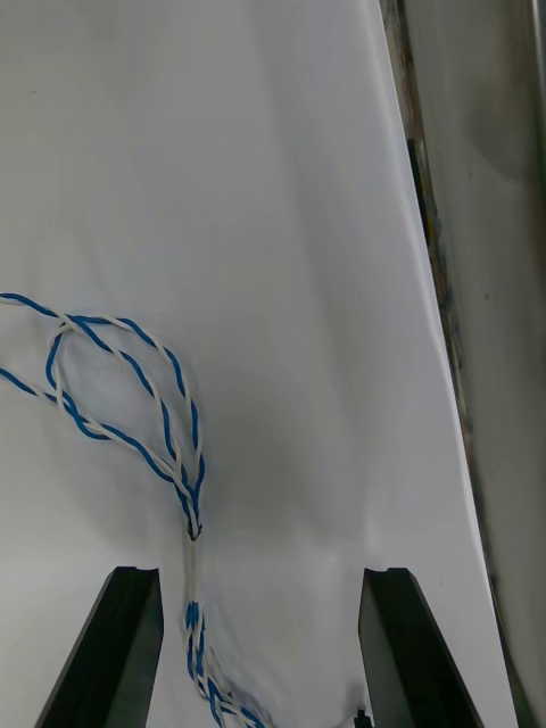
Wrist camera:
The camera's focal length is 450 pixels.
<question>distance camera the point at (234, 595)
Give it in inches. Just the number.</question>
<answer>4.7</answer>
<question>What depth would a depth sensor at the camera report for the point at (295, 180) in inches? Just the number.</question>
<answer>3.8</answer>
<question>i need the depth for the point at (224, 648)
Give it in inches. Just the number.</question>
<answer>4.9</answer>
<question>Not the pixel distance, the real one: how far is the point at (480, 505) from the point at (336, 444) in inches? Just the number.</question>
<answer>1.6</answer>
<question>Calculate the distance from the point at (234, 595) to the point at (224, 648). Give it in inches. Just the number.</question>
<answer>0.7</answer>
<question>Give the 3D distance separating the point at (316, 269) and the point at (80, 267). Give it in inches. Just the number.</question>
<answer>2.1</answer>
